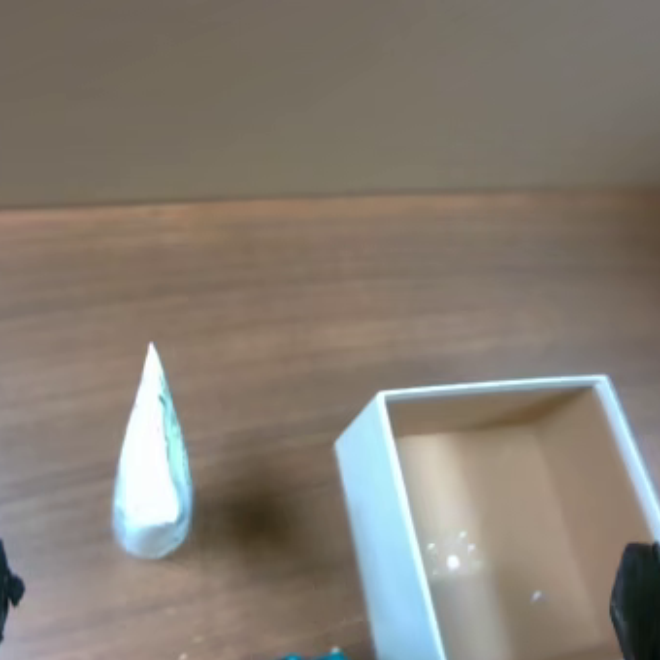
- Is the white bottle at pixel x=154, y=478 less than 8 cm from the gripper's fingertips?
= no
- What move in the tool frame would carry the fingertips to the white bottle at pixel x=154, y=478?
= left: 6.9 cm, down: 9.9 cm, forward: 15.2 cm
